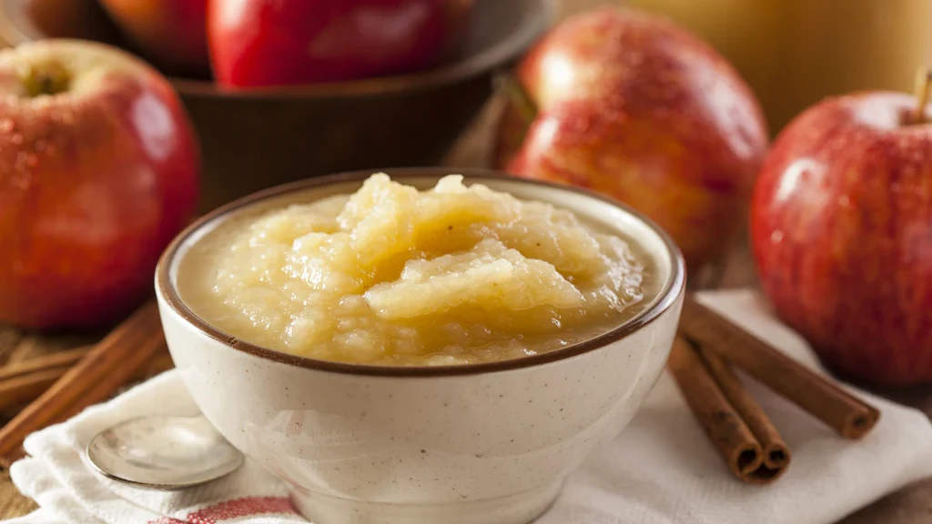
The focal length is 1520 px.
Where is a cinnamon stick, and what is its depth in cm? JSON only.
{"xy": [778, 371], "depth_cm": 40.5}
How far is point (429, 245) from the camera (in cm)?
34.6
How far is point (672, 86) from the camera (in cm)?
49.2
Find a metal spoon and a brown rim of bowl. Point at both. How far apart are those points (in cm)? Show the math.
Metal spoon: at (163, 452), depth ≈ 37.2 cm
Brown rim of bowl: at (454, 369), depth ≈ 30.6 cm
Gap across the image ≈ 7.6 cm
Depth gap = 37.2 - 30.6 = 6.6 cm
Straight-line distance = sqrt(gap across the image^2 + depth gap^2) = sqrt(7.6^2 + 6.6^2) = 10.1 cm
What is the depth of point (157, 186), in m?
0.466
